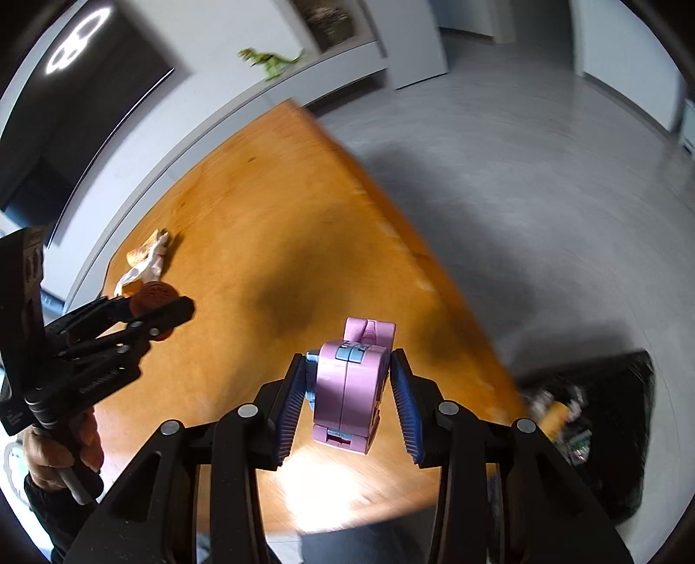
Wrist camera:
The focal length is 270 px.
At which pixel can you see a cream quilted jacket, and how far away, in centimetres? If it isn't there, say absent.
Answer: absent
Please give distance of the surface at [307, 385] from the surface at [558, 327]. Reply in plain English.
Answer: The distance of the surface at [307, 385] from the surface at [558, 327] is about 62.6 centimetres.
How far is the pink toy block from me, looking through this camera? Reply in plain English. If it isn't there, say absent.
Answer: The pink toy block lies at roughly 9.6 centimetres from the camera.
